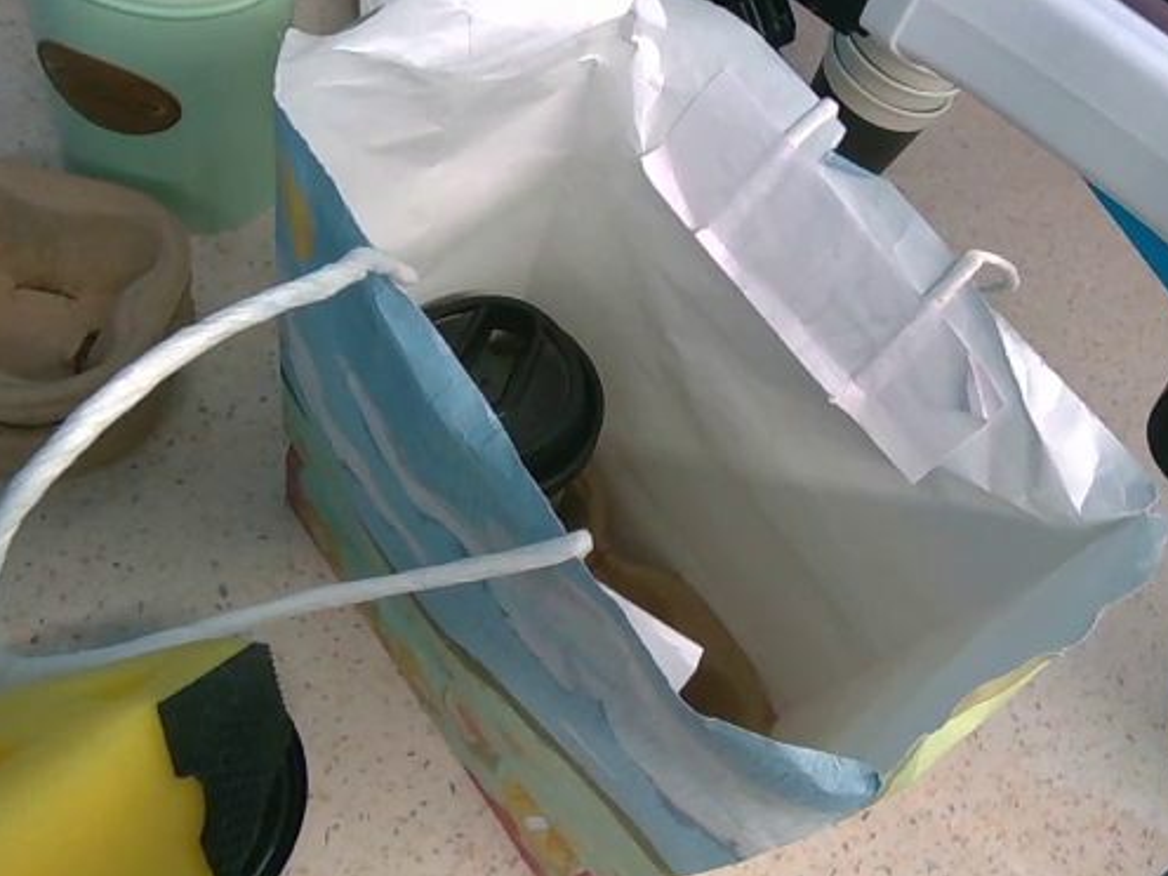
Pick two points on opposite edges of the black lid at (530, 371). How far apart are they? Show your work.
Real span ≈ 7.4 cm
Edges: (480, 294), (588, 460)
Span in the image = √((588 - 480)² + (460 - 294)²) = 198 px
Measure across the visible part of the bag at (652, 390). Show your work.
Real span ≈ 20.7 cm
Edges: (394, 3), (910, 777)
Span in the image = √((910 - 394)² + (777 - 3)²) = 930 px
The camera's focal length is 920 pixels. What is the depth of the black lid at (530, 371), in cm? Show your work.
Distance = focal length · real span / span in the image = 920 · 7.4 / 198 = 34.4 cm
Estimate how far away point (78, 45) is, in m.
0.36
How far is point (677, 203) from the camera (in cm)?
28.5
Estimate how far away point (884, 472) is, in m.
0.28
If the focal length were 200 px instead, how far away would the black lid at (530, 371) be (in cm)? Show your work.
Distance = focal length · real span / span in the image = 200 · 7.4 / 198 = 7.5 cm
